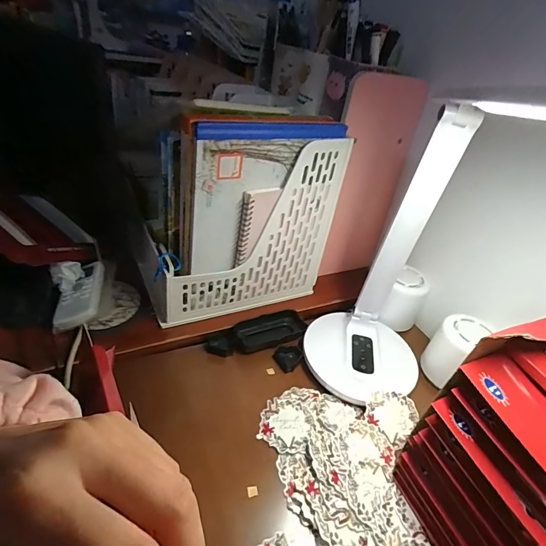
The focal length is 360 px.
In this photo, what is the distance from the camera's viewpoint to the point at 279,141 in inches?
17.24

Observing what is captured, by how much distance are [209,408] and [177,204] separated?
262 mm

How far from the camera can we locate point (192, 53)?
0.901m

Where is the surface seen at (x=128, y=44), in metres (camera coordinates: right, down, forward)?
(-0.336, -0.531, 0.846)

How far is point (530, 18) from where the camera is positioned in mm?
614

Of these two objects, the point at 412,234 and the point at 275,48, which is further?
the point at 275,48

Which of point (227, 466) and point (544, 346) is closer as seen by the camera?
point (544, 346)

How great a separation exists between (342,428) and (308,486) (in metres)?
0.082

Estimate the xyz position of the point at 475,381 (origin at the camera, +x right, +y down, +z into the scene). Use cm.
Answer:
(16.6, 8.9, 29.9)

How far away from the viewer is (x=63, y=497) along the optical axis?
0.121 meters

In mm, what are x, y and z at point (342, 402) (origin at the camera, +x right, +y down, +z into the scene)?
(93, 174, 488)

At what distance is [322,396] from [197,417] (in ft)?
0.544

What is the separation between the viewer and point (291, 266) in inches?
22.69

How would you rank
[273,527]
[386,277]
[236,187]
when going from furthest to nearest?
1. [386,277]
2. [236,187]
3. [273,527]

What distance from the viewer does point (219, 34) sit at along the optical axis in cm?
82.3

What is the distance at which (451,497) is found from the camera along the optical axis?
1.134 feet

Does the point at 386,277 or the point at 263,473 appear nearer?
the point at 263,473

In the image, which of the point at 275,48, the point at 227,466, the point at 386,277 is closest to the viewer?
the point at 227,466

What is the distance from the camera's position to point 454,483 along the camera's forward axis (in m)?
0.341

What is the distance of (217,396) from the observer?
472mm

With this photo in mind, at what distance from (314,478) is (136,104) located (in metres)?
0.904

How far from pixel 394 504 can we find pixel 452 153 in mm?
372

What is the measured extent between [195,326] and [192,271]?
9.8 centimetres
